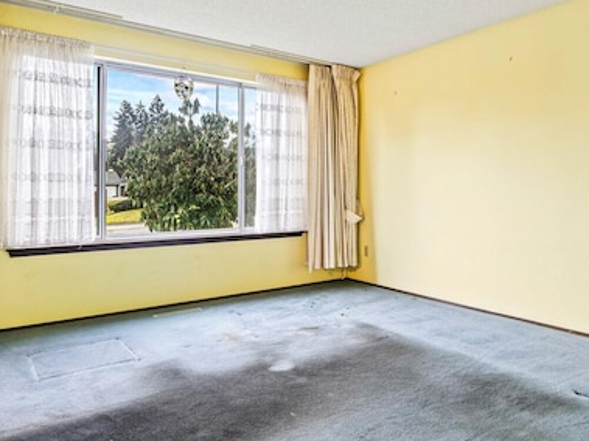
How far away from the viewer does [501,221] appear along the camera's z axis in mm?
3980

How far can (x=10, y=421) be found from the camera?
2.53 metres

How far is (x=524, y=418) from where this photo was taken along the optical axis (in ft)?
7.27

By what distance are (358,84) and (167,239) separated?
276cm

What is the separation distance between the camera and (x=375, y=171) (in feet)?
17.7

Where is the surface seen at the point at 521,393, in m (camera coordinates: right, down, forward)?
(1.23, 0.94, 2.49)

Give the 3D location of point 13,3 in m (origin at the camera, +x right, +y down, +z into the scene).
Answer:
(-2.07, -1.63, 3.90)

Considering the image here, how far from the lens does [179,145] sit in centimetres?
487

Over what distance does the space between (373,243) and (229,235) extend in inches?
63.7

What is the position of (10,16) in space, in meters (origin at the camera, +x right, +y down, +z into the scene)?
(-2.11, -1.54, 3.93)

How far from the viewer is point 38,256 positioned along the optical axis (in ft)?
13.5

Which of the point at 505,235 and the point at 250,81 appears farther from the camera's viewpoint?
the point at 250,81

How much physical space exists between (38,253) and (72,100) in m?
1.25

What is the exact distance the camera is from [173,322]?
4.17 meters

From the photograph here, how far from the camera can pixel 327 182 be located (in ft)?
17.6

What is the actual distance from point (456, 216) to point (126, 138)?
3.10 meters

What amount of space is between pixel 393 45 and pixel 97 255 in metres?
3.32

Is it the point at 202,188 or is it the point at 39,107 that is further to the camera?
the point at 202,188

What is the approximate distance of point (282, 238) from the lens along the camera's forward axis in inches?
210

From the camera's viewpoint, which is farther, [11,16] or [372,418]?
[11,16]

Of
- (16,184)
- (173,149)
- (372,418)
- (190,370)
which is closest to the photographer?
(372,418)

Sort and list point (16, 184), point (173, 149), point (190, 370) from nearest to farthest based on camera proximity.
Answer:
point (190, 370)
point (16, 184)
point (173, 149)

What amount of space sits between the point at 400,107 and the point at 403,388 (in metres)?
3.24
